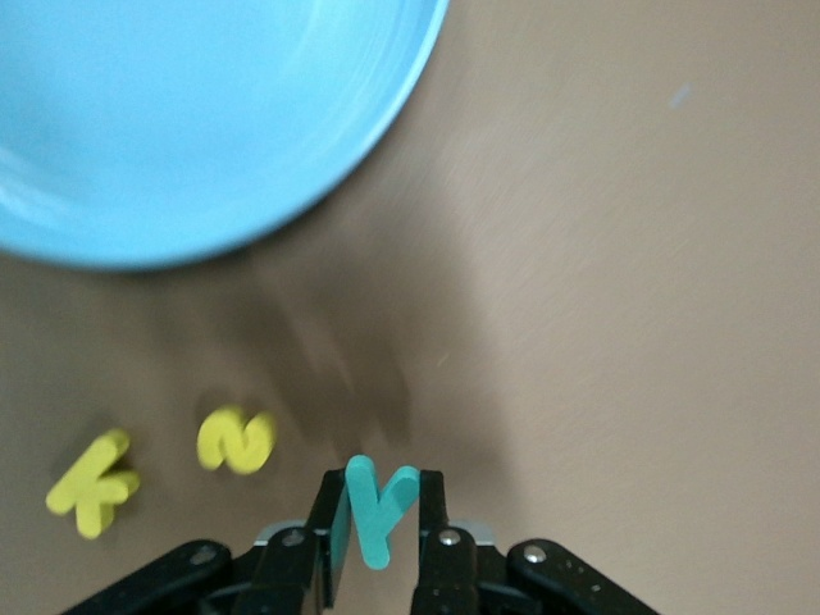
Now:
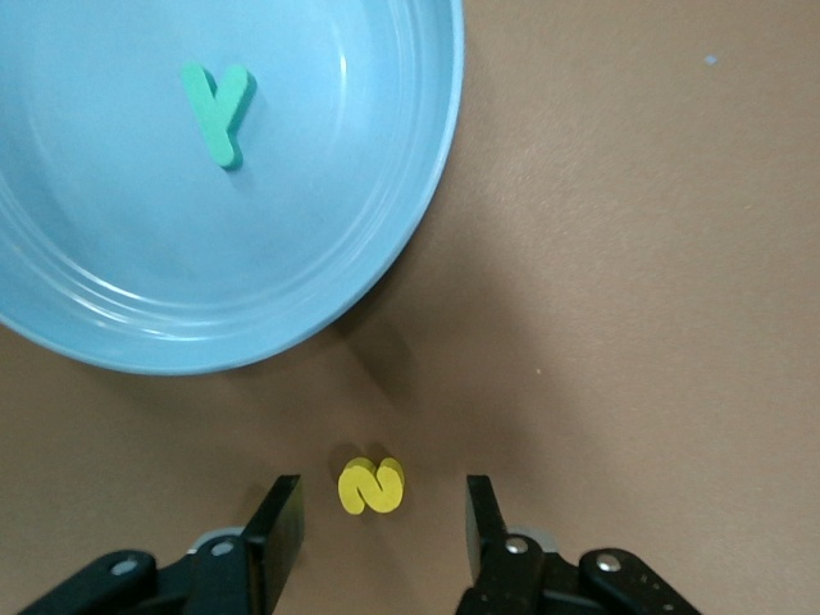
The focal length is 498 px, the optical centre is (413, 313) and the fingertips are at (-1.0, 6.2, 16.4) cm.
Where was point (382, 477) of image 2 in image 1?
[249, 435]
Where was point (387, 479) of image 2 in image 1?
[254, 438]
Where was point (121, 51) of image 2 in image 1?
out of view
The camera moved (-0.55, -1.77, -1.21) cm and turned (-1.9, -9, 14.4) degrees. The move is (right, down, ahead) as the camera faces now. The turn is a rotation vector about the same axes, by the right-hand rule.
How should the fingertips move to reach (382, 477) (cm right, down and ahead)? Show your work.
Match in image 1: (249, 435)
Lens distortion: small
Corrected for the turn = (249, 435) rotated by (1.9, 9, -14.4) degrees = (364, 440)
Disparity in y = 440 − 477 = -37 px
Pixels from centre = 440 − 313 = 127 px
Depth = (focal length × move down − pixels from centre × move ahead) / disparity = (498 × (-1.77) − 127 × (-1.21)) / (-37) = (-881.46 − (-153.67)) / (-37) = -727.79 / (-37) = 19.7 cm
Right of the camera = (x − centre x) × depth / focal length = (382 − 413) × 19.7 / 498 = -1.2 cm
Down from the camera = (y − centre y) × depth / focal length = (477 − 313) × 19.7 / 498 = 6.5 cm
From the fingertips = (right, down, depth) − fingertips = (-1.2, 6.5, 19.7) − (-1.0, 6.2, 16.4) = (-0.2, 0.3, 3.3) cm
Is that point where the fingertips would close? no
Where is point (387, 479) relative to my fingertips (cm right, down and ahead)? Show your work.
Match in image 1: (254, 438)
Lens distortion: small
Corrected for the turn = (254, 438) rotated by (1.9, 9, -14.4) degrees = (369, 442)
Disparity in y = 442 − 479 = -37 px
Pixels from centre = 442 − 313 = 129 px
Depth = (focal length × move down − pixels from centre × move ahead) / disparity = (498 × (-1.77) − 129 × (-1.21)) / (-37) = (-881.46 − (-156.09)) / (-37) = -725.37 / (-37) = 19.6 cm
Right of the camera = (x − centre x) × depth / focal length = (387 − 413) × 19.6 / 498 = -1.0 cm
Down from the camera = (y − centre y) × depth / focal length = (479 − 313) × 19.6 / 498 = 6.5 cm
From the fingertips = (right, down, depth) − fingertips = (-1.0, 6.5, 19.6) − (-1.0, 6.2, 16.4) = (0.0, 0.3, 3.2) cm
Is that point where the fingertips would close? no
